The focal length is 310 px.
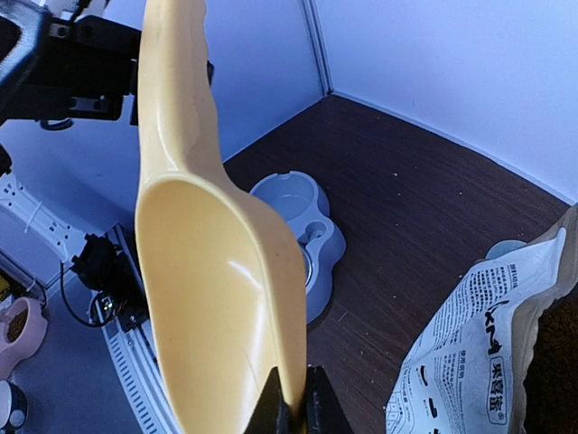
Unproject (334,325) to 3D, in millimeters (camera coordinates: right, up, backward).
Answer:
(61, -163, -430)

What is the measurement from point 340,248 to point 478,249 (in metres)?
0.24

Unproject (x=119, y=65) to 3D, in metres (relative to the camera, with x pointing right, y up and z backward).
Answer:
(-0.123, 0.105, -0.175)

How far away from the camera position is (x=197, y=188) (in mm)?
83

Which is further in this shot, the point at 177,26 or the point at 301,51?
the point at 301,51

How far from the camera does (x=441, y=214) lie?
0.51 meters

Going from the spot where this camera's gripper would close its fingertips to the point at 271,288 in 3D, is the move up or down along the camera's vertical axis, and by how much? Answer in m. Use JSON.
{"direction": "up", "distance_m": 0.037}

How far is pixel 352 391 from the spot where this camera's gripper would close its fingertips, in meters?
0.34

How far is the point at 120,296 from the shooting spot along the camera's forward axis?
52.6 centimetres

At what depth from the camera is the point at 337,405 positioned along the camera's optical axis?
0.222 ft

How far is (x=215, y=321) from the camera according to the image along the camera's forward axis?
10.7 cm

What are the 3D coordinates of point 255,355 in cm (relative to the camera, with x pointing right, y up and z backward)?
(-1.4, -5.1, -10.2)

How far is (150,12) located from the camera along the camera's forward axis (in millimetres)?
93

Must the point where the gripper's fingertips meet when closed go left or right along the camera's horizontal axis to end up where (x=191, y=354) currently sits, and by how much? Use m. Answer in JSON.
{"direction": "left", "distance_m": 0.040}

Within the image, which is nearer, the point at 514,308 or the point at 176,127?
the point at 176,127

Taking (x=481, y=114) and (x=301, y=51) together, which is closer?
(x=481, y=114)

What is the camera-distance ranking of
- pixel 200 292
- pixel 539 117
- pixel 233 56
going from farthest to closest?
pixel 233 56 → pixel 539 117 → pixel 200 292

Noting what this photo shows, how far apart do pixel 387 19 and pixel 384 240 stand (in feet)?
1.63

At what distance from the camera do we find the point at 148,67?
0.301ft

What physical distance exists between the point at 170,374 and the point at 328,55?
900 mm

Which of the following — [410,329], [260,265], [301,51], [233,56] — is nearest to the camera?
[260,265]

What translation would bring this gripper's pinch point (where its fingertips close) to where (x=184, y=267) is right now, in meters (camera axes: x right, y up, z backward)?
(-0.041, 0.036, -0.013)

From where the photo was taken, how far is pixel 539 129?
44.4cm

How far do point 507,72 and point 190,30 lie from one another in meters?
0.59

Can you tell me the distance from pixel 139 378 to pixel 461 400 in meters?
0.49

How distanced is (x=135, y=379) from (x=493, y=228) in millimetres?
676

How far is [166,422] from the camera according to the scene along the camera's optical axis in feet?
1.21
